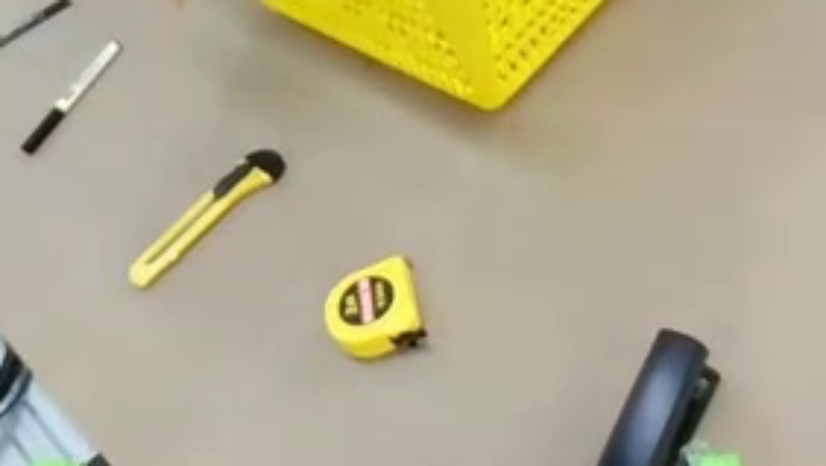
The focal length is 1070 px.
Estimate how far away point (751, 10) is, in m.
0.75
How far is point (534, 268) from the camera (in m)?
0.67
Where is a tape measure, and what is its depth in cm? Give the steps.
Pixel: (373, 315)
Edge pixels: (326, 327), (418, 297)
Span in the image = sqrt((418 - 326)^2 + (327 - 297)^2) = 97 px
Physical span ≈ 6.1 cm
Distance = focal length * physical span / span in the image = 1070 * 6.1 / 97 = 67.3 cm
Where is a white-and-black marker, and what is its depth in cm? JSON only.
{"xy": [60, 109], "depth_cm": 93.9}
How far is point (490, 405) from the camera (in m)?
0.61
